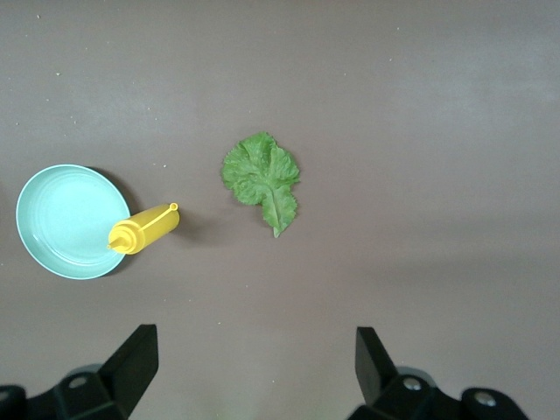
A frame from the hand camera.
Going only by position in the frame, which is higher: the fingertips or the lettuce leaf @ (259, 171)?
the lettuce leaf @ (259, 171)
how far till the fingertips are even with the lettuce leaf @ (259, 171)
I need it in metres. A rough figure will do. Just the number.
0.39
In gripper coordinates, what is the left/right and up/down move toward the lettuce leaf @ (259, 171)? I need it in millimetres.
22 to the left / 80 up
